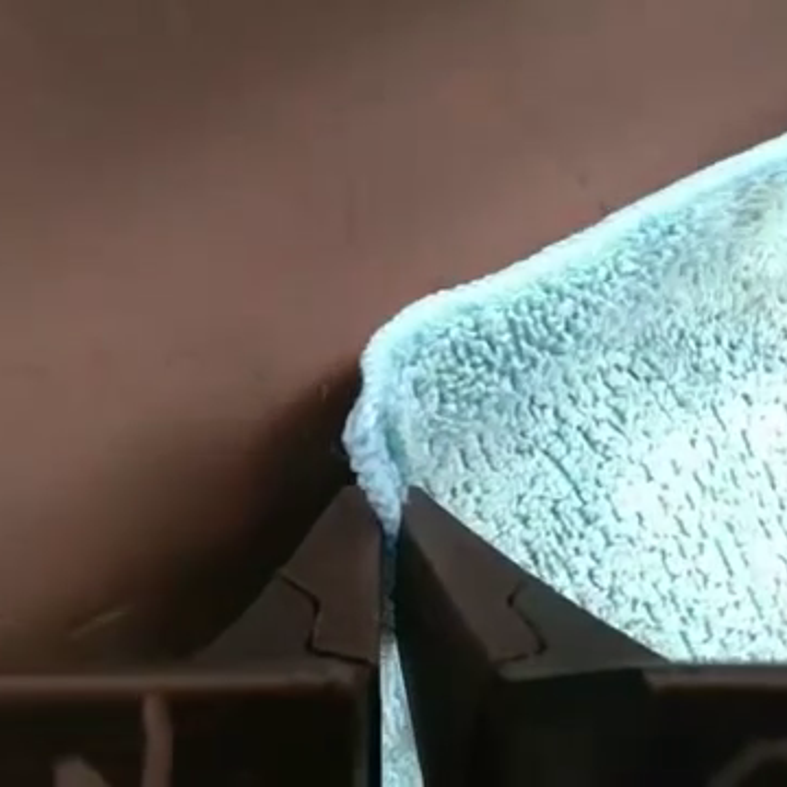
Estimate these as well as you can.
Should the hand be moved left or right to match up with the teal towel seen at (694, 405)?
right
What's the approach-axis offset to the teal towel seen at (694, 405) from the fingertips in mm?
31 mm
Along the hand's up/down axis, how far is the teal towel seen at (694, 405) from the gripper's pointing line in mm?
up by 8 mm
